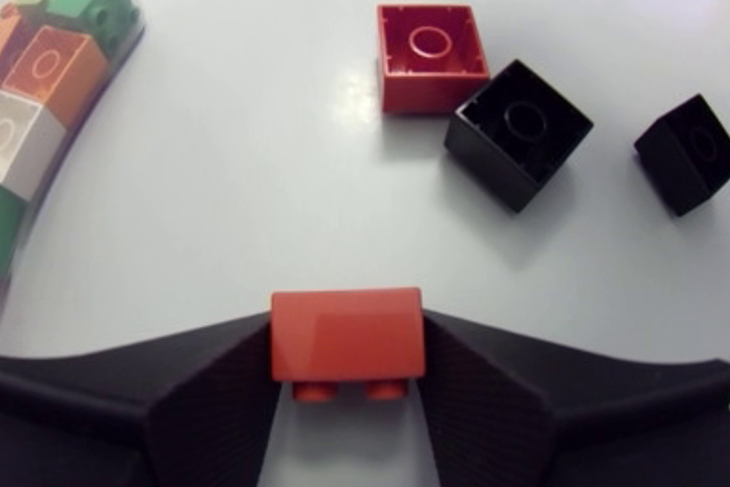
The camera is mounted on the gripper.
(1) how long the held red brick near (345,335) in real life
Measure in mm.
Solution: Looks like 32 mm.
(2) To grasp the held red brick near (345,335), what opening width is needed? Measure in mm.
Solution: My estimate is 19 mm.
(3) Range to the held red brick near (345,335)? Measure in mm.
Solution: It's about 85 mm away.
